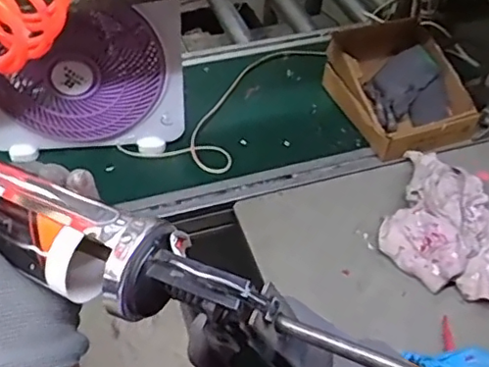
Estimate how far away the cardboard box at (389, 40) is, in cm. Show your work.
Edge pixels: (352, 27), (434, 150)
Physical span ≈ 25.5 cm
Span in the image = √((434 − 352)² + (150 − 27)²) = 148 px
Focal length ≈ 560 px
Distance from the camera = focal length × physical span ÷ span in the image = 560 × 25.5 ÷ 148 = 96.5 cm
